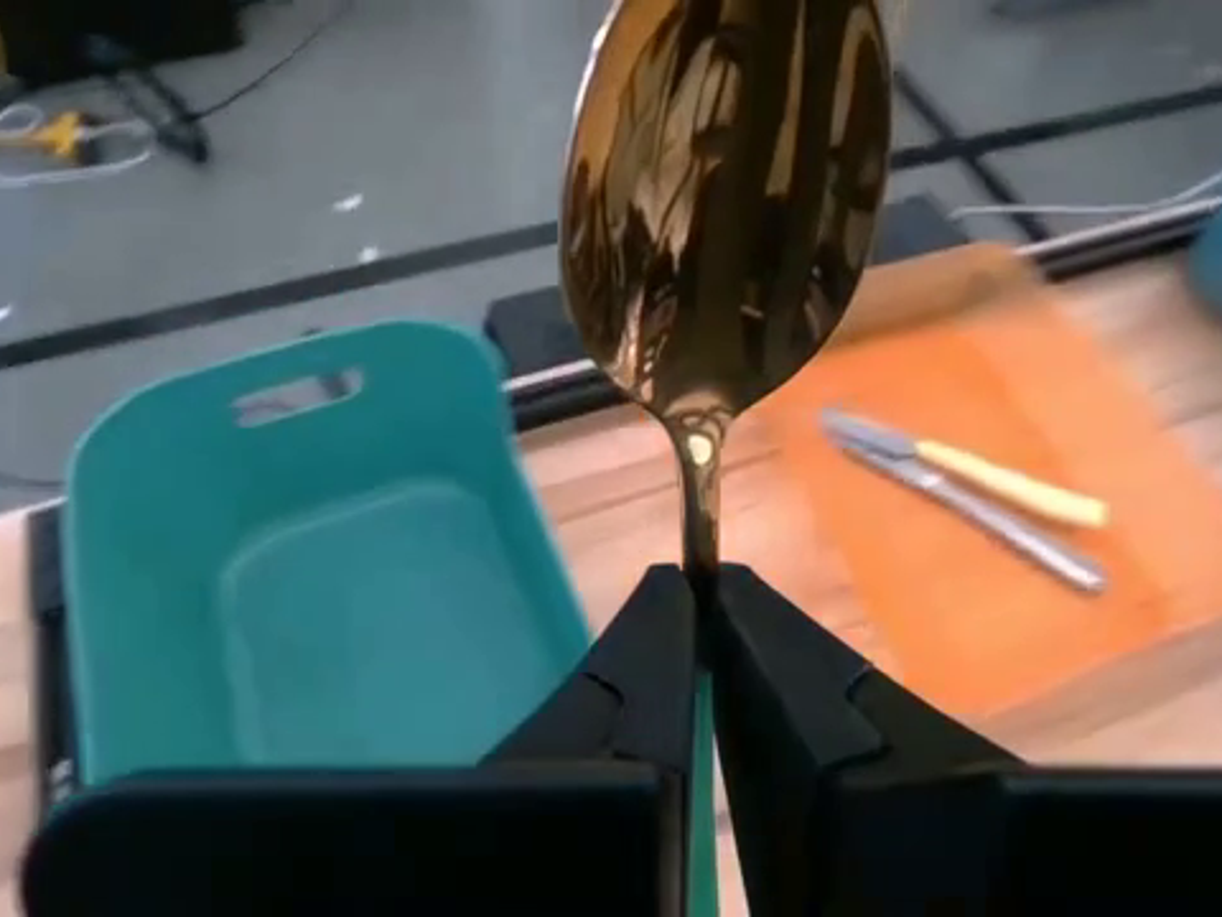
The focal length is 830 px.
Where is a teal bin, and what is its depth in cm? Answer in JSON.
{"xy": [327, 622], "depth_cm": 42.3}
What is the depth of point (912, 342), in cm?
55.8
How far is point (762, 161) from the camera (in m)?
0.096
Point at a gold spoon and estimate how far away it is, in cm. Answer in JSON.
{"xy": [729, 154], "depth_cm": 9.6}
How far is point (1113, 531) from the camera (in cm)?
48.5
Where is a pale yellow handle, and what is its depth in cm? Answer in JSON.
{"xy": [1052, 500], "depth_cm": 47.7}
